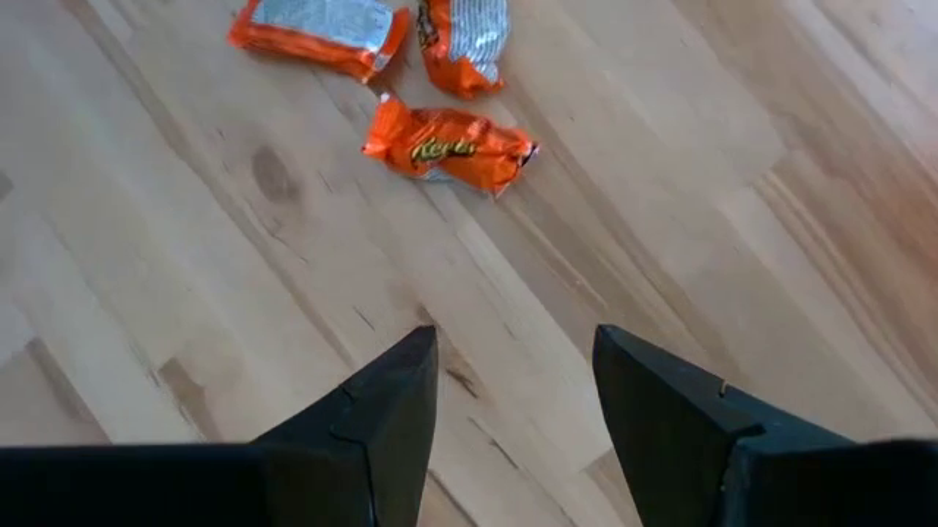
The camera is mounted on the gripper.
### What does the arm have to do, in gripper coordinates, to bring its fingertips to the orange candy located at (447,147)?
0.024 m left, 0.031 m up and 0.114 m forward

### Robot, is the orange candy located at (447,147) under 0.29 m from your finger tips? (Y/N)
Y

